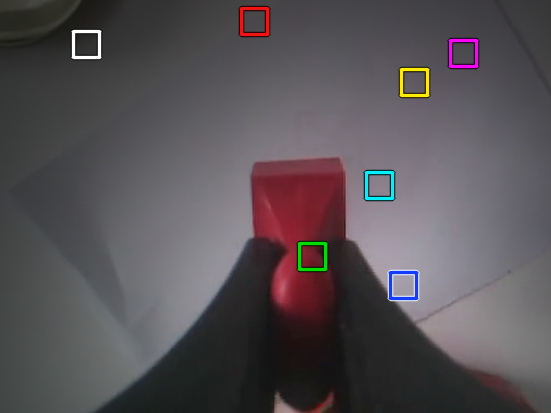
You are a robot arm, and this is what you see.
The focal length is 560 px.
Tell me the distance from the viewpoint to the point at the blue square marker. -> Close to 7.0 inches.
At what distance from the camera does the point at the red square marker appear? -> 6.5 inches, roughly.
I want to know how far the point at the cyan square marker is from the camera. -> Roughly 6.8 inches from the viewpoint.
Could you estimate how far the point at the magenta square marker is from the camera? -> It's about 6.4 inches away.
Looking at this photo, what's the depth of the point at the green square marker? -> It's 4.0 inches away.
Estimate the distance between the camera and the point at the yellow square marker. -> Roughly 6.5 inches.
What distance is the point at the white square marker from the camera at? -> 6.7 inches, roughly.
